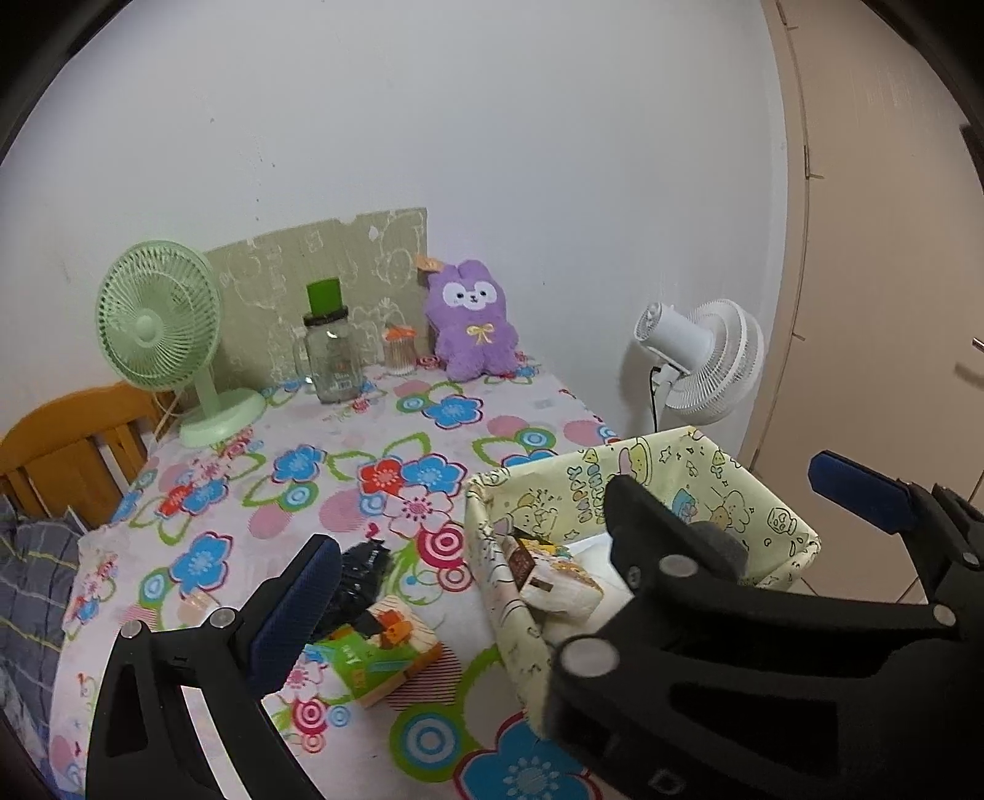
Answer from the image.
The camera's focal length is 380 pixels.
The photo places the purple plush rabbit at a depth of 0.585 m.
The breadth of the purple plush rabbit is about 0.119 m.
